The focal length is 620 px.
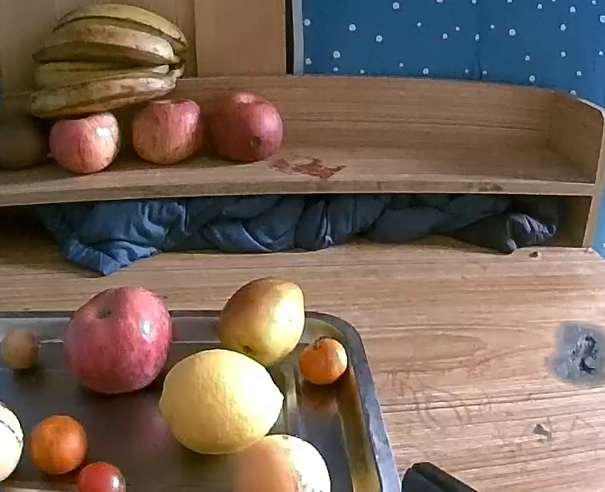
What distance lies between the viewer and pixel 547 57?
61.6cm

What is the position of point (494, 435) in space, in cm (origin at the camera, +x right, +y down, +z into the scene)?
(11.8, 10.9, 34.8)

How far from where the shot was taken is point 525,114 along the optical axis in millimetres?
635

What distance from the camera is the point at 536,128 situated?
0.64 m

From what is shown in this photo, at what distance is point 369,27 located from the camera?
58.8cm

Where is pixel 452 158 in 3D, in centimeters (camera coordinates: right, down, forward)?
(14.8, -8.7, 59.6)

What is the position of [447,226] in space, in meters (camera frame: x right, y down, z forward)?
(0.139, -0.021, 0.585)

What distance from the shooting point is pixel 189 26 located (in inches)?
22.64

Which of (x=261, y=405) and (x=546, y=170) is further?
(x=546, y=170)

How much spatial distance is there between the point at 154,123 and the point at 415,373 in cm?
30.7

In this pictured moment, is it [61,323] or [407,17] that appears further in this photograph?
[407,17]

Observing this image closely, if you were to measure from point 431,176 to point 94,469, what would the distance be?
392 millimetres

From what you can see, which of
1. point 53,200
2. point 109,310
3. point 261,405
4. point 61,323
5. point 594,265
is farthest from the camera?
point 594,265

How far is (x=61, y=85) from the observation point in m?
0.52

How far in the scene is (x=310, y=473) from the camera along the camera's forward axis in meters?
0.27

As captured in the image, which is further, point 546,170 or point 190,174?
point 546,170

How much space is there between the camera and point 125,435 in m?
0.33

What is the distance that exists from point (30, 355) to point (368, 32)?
17.01 inches

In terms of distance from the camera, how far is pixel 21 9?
0.54m

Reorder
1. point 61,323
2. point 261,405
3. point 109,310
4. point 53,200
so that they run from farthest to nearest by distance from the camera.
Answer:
point 53,200 → point 61,323 → point 109,310 → point 261,405

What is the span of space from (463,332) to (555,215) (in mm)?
212

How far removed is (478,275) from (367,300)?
0.11m

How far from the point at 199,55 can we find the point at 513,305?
0.37 meters
